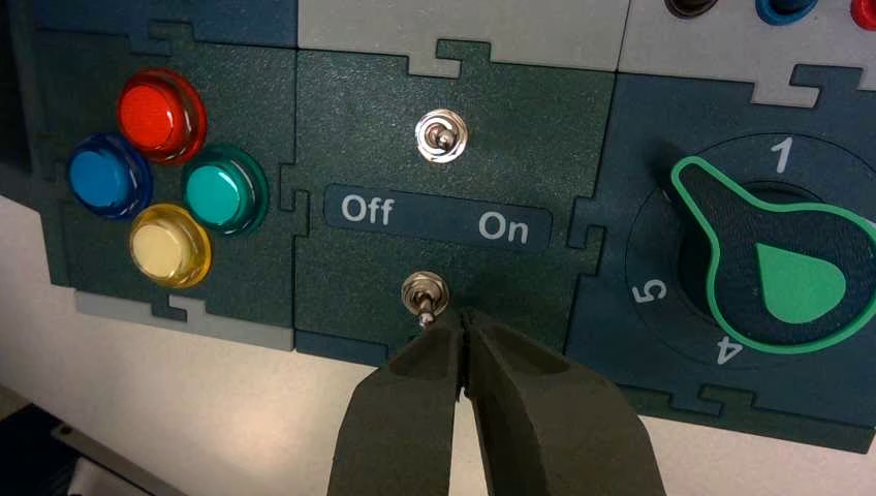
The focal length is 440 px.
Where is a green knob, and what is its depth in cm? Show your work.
Location: (776, 265)
Opposite edges: (739, 340), (786, 205)
Size in the image = √((786 − 739)² + (340 − 205)²) = 143 px
Actual size ≈ 3.7 cm
Distance = focal length × actual size ÷ size in the image = 440 × 3.7 ÷ 143 = 11.4 cm
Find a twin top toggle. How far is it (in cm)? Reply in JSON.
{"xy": [441, 135], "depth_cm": 13.9}
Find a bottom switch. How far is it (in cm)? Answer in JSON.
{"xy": [426, 298], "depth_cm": 15.1}
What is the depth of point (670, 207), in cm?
13.1
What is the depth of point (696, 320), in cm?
13.8
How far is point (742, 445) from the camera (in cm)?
21.4
